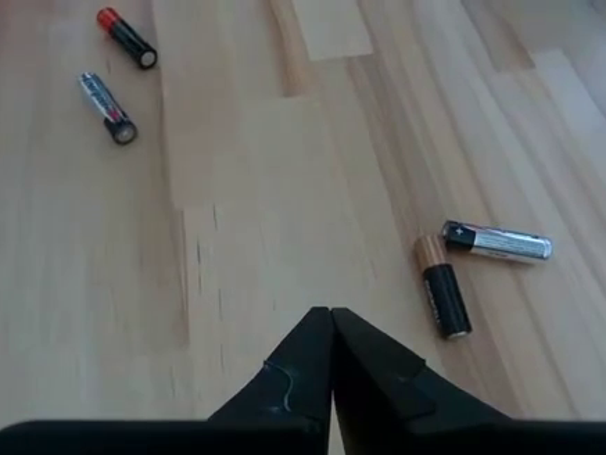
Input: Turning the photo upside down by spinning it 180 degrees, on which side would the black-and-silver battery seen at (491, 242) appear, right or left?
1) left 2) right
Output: 1)
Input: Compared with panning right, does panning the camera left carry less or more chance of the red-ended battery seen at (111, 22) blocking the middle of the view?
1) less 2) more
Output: 2)
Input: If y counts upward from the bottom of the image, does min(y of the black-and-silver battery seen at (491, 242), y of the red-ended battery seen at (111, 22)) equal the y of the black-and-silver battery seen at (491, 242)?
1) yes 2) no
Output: 1)
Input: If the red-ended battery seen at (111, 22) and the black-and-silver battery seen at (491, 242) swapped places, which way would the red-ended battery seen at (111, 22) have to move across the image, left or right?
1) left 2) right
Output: 2)
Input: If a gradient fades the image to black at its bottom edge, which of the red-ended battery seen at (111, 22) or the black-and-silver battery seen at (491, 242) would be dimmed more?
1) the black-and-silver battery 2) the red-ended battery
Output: 1)
